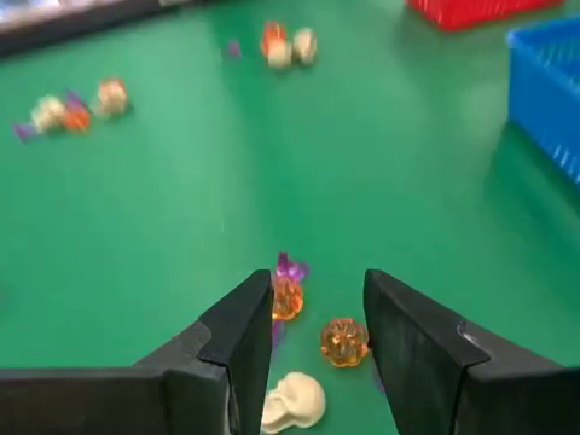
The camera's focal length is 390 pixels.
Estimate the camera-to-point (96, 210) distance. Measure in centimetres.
27.5
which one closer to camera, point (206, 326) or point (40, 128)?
point (206, 326)
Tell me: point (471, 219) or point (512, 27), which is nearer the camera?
point (471, 219)
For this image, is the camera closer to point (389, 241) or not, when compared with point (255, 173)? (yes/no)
yes
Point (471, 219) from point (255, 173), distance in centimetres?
14.4
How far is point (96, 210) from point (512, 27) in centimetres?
40.0
